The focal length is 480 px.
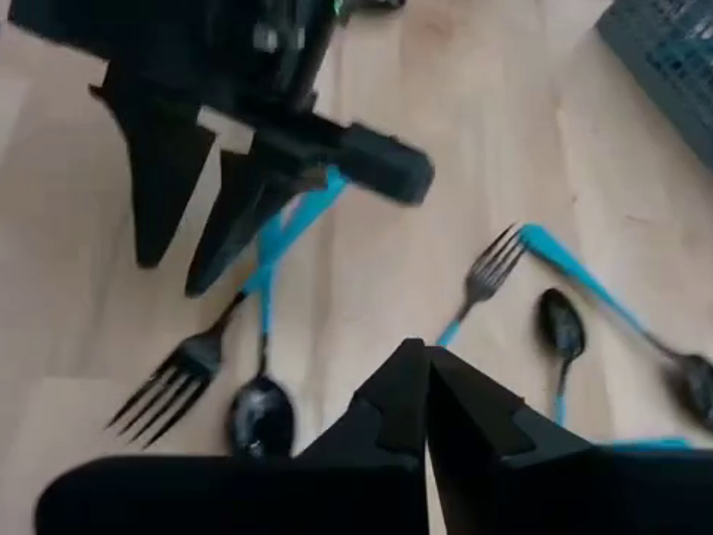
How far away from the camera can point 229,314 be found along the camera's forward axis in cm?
26.2

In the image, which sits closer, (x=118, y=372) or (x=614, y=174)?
(x=118, y=372)

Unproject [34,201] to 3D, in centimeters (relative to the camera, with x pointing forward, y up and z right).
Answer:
(26.4, 3.5, -17.1)

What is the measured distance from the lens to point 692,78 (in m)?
0.41

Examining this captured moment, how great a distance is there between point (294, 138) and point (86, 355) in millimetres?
150

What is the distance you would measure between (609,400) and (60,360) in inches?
12.42

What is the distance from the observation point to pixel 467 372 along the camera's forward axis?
3.31 inches

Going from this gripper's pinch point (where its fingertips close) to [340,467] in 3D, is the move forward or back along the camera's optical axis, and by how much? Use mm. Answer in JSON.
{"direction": "back", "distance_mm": 73}

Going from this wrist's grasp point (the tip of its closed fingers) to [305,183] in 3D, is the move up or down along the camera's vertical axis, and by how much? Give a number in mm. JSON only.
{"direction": "up", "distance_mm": 54}

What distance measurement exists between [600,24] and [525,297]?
324 millimetres

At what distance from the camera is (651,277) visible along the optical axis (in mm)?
354

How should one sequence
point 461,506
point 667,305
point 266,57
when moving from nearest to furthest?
1. point 461,506
2. point 266,57
3. point 667,305

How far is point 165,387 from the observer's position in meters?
0.24

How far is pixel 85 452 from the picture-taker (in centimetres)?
22.4

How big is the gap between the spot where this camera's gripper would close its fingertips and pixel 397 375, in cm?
2.7

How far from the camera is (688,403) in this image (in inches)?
12.45

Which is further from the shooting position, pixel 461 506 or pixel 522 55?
pixel 522 55

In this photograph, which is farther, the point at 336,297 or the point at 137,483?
the point at 336,297

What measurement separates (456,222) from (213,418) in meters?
0.20

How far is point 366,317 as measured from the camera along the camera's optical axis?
284mm

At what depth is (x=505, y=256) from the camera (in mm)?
327

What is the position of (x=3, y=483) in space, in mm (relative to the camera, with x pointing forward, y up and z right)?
(212, -93, -151)

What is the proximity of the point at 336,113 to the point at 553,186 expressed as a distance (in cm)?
17.4

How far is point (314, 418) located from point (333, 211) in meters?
0.13

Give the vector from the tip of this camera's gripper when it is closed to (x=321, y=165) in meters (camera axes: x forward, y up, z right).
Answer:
(0.093, 0.061, -0.030)

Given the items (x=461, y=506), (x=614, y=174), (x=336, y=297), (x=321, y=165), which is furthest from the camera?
(x=614, y=174)

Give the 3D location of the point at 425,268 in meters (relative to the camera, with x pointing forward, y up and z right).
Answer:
(0.308, -0.001, 0.045)
